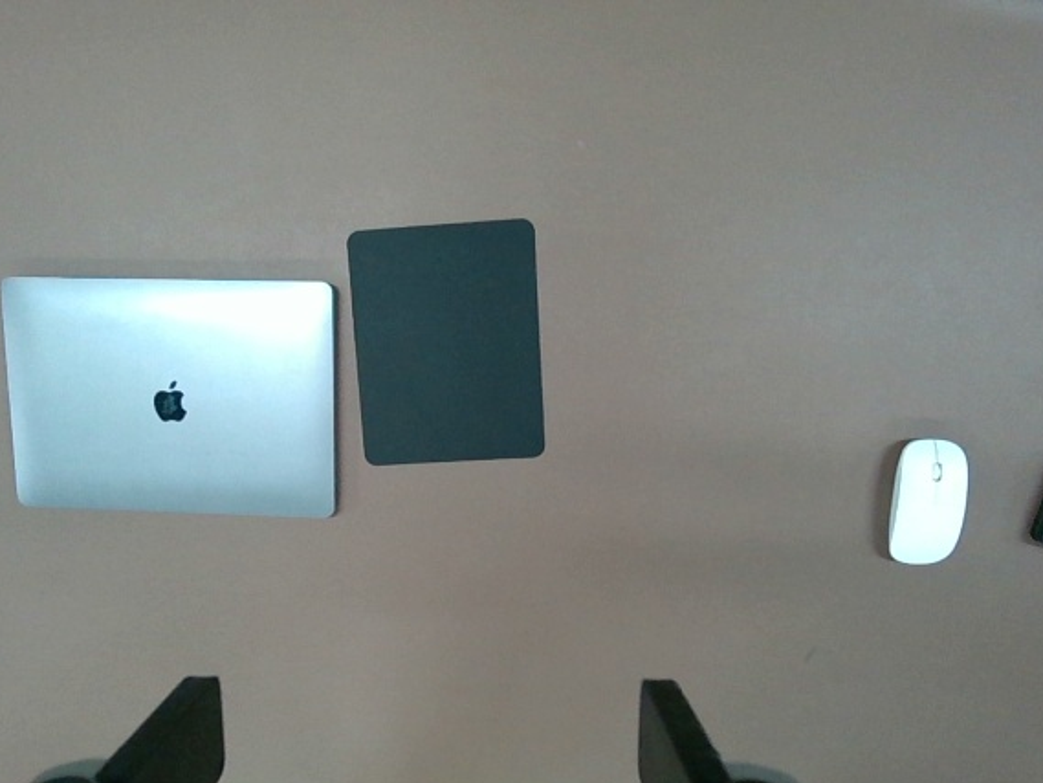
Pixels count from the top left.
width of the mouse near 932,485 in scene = 6.2 centimeters
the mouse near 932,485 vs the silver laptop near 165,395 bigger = The silver laptop
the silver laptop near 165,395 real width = 20.9 centimeters
